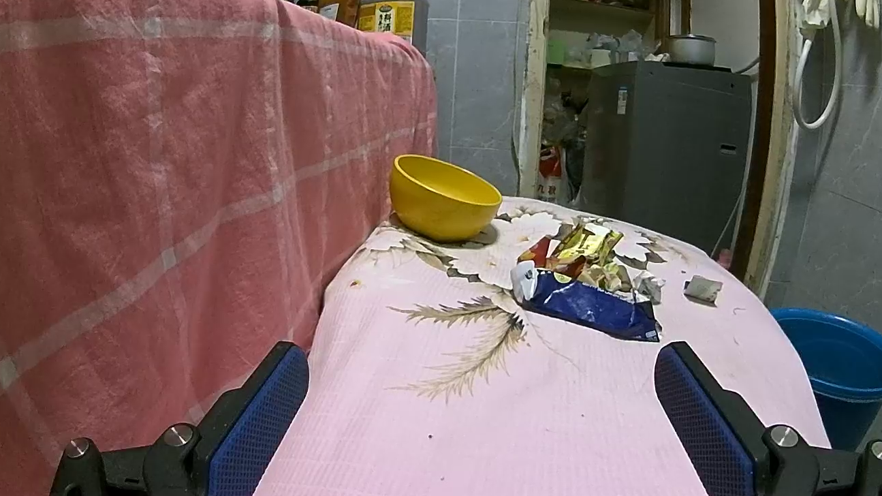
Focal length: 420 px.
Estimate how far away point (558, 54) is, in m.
1.954
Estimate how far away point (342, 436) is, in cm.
20.6
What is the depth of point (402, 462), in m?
0.193
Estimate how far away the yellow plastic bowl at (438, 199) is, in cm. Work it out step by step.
True size ≈ 12.3 cm
Opposite edges: (390, 176), (488, 223)
Size in pixels = √((488 − 390)² + (223 − 176)²) = 109 px
Depth = focal length × true size / size in pixels = 420 × 12.3 / 109 = 47.4 cm
